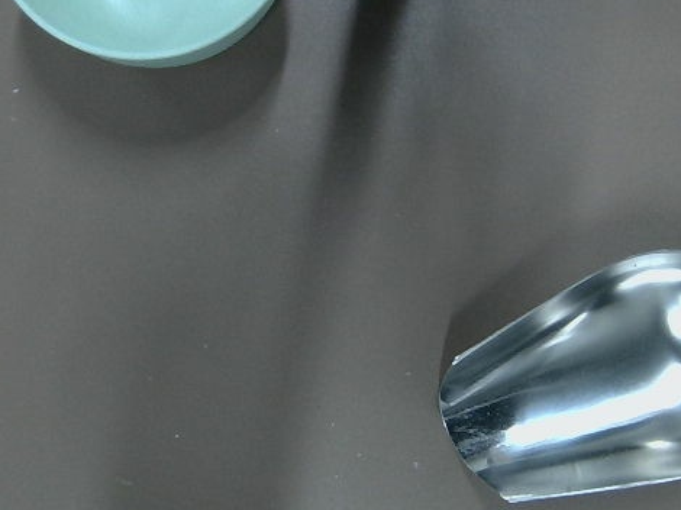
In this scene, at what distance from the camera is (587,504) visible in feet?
1.056

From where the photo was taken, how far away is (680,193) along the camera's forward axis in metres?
0.334

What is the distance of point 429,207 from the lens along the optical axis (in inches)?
13.10

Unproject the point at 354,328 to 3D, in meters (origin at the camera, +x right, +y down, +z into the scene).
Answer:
(0.007, 0.036, 0.328)

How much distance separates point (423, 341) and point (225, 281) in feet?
0.333

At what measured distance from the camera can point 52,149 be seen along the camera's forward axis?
33.4 centimetres

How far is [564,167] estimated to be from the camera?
0.335m

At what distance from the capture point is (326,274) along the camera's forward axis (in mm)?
330

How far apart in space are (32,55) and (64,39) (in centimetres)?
6.9

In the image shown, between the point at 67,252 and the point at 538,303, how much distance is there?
23.3 centimetres

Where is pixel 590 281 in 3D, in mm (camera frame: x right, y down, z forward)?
(113, 12, 302)

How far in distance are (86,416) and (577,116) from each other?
284mm

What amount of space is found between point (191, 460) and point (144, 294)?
83 millimetres

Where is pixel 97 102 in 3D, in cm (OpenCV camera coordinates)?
(-12.2, -7.7, 33.6)

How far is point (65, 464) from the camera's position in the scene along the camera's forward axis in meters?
0.322

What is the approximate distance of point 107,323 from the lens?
1.074 feet

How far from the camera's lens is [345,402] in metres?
0.325

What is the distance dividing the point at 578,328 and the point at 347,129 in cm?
14.5
